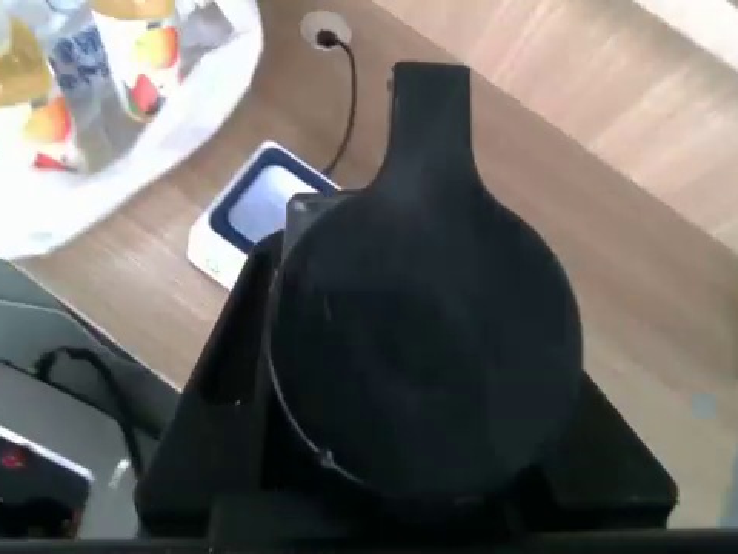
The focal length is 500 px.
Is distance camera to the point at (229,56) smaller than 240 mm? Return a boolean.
false

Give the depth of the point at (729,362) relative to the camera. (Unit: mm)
approximately 548 mm

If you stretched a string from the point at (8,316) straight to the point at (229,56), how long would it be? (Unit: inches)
approximately 33.2 in

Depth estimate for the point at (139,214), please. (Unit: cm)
approximately 43.1 cm

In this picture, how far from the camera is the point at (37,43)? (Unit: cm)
approximately 32.4 cm

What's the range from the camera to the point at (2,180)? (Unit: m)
approximately 0.341 m

